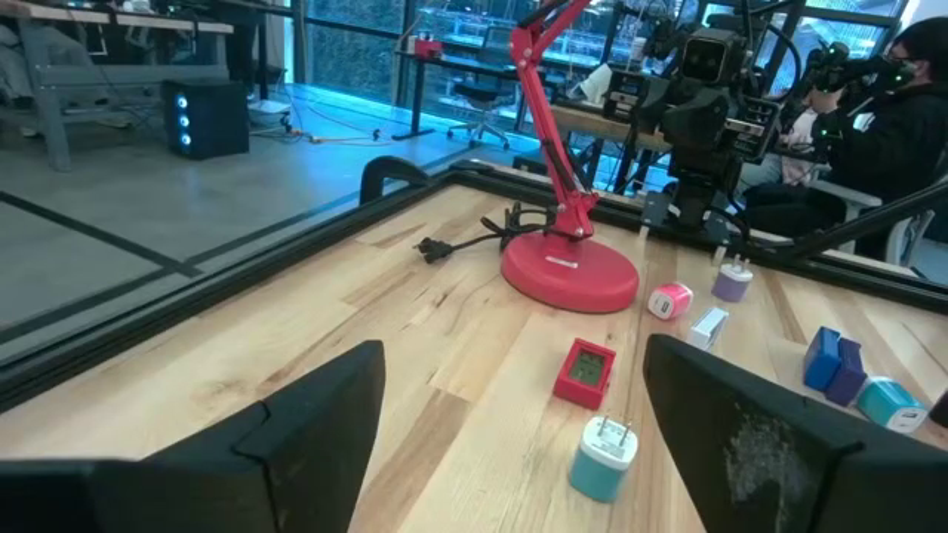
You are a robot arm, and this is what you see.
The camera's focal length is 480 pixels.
**Question:** How far should the jaws open to grab the red clock? Answer in cm. No need to be exact. Return JSON.
**Answer:** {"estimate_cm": 3}

